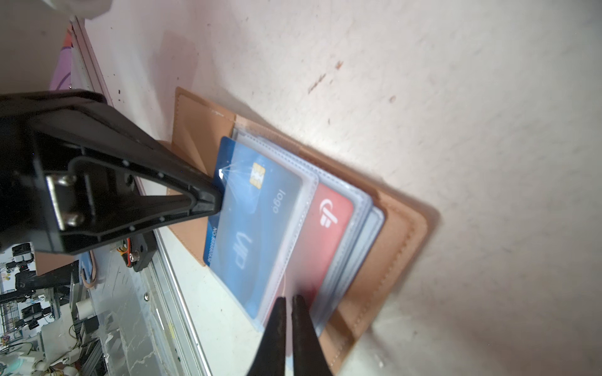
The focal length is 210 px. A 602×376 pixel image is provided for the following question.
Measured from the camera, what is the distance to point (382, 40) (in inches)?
2.77

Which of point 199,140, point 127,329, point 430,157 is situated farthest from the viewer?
point 127,329

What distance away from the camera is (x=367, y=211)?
0.074 meters

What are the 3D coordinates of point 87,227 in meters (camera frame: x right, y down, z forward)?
(-0.103, 0.019, 0.107)

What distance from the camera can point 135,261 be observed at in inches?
9.47

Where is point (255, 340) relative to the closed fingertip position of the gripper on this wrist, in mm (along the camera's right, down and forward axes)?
(-22, 46, 47)

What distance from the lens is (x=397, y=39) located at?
0.068 metres

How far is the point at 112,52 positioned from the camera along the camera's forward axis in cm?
25.0

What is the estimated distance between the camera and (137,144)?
0.108 metres

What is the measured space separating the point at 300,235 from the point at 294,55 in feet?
0.241

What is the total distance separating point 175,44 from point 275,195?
0.465 ft

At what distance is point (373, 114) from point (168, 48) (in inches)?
6.69

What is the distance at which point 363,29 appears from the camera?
0.073 meters

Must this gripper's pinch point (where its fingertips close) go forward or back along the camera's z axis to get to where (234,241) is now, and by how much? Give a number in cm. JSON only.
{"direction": "forward", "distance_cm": 2.3}

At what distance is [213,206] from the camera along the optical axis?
0.400ft

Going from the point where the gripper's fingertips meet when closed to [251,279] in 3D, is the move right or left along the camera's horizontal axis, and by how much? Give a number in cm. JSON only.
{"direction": "left", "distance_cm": 2.0}

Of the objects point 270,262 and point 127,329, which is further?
point 127,329

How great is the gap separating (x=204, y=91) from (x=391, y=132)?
120 mm

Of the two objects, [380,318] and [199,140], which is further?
[199,140]

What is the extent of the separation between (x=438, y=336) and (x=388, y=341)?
0.019 metres

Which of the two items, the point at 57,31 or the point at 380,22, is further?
the point at 57,31

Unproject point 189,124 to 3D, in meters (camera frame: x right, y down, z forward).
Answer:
(-0.063, -0.037, 0.133)

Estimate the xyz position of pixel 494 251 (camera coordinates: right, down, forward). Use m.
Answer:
(0.059, 0.017, 0.061)

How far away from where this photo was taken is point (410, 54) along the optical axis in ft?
0.217

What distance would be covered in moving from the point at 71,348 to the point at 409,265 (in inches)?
40.52

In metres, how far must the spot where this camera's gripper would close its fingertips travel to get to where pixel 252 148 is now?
0.070

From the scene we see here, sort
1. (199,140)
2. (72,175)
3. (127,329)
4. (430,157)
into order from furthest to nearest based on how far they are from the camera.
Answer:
(127,329)
(199,140)
(72,175)
(430,157)
